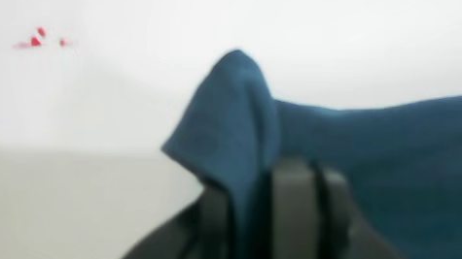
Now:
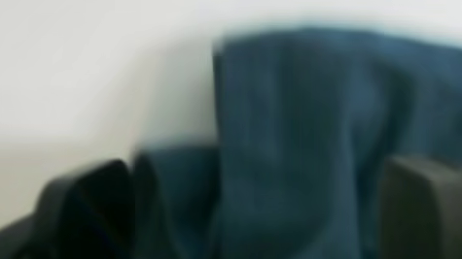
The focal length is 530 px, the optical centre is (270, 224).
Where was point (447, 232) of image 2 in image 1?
on the gripper
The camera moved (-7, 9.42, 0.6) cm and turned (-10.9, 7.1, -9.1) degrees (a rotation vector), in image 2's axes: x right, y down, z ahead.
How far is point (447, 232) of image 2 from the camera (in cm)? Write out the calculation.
Same point in image 1: it moves with the camera, so can't triangulate
Depth by eye ≈ 7.9 cm
